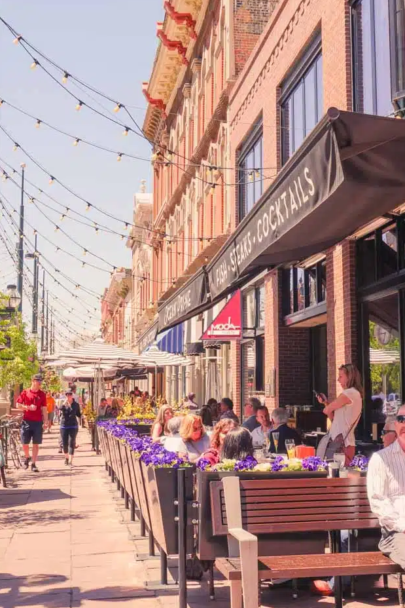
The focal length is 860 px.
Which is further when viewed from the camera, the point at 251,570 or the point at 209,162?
the point at 209,162

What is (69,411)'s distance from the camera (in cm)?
2092

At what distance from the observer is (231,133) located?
24053mm

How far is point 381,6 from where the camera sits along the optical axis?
12.6 metres

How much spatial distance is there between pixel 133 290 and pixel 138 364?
3727cm

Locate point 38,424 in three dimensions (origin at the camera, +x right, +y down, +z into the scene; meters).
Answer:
(-3.52, 2.58, 18.52)

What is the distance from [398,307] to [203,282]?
2.98 m

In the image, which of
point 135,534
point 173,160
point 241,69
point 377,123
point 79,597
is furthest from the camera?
point 173,160

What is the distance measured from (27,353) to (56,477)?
29.1 m

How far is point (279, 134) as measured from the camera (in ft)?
60.6

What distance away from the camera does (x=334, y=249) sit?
1412 centimetres

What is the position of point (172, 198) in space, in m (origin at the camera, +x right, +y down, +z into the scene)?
(-1.29, -4.54, 36.84)

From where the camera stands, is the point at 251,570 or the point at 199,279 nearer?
the point at 251,570

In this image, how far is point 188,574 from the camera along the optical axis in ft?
26.1

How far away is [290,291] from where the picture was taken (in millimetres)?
18073

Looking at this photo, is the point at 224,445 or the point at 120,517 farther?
the point at 120,517

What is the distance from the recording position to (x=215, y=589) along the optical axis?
24.5ft

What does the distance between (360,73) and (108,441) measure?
7.49m

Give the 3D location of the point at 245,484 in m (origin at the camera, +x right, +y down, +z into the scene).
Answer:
(0.31, 1.33, 6.38)

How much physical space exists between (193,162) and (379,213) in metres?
22.6

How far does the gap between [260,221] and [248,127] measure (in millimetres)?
14693

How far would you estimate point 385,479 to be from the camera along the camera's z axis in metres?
6.16

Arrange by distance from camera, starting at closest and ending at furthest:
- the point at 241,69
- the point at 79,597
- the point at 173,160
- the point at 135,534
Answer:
the point at 79,597, the point at 135,534, the point at 241,69, the point at 173,160
